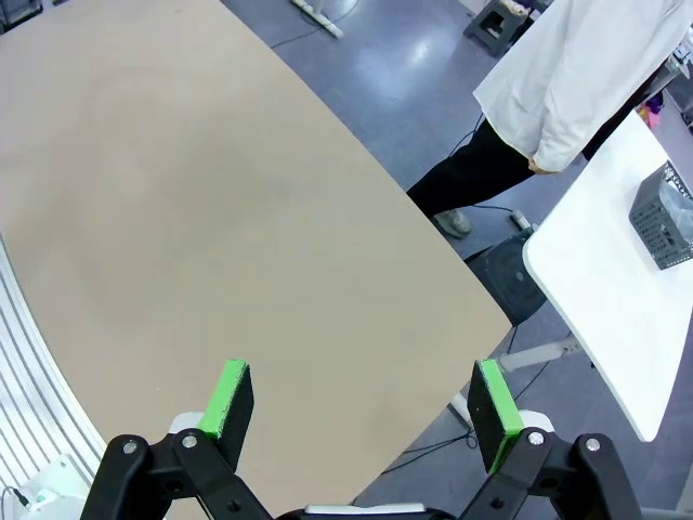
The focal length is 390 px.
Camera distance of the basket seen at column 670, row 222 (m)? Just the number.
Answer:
0.806
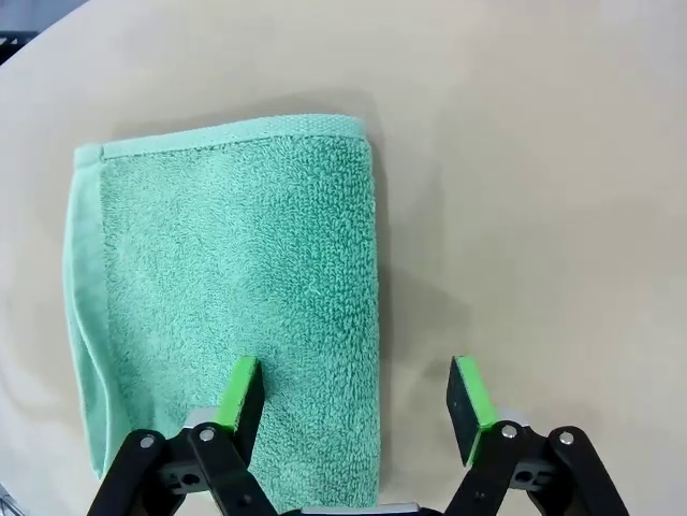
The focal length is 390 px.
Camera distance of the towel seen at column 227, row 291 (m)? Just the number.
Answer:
0.143
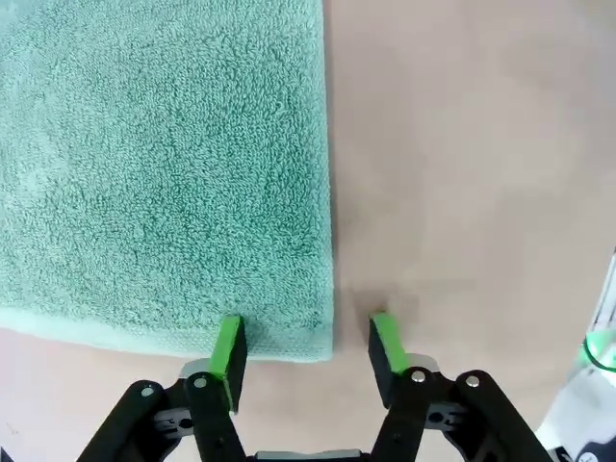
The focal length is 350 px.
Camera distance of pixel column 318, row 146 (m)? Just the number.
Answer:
0.123
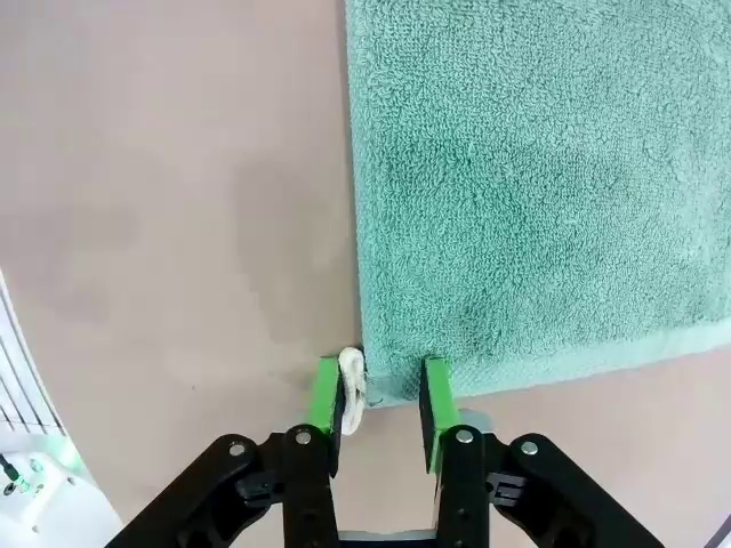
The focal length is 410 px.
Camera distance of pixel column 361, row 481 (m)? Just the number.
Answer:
0.179
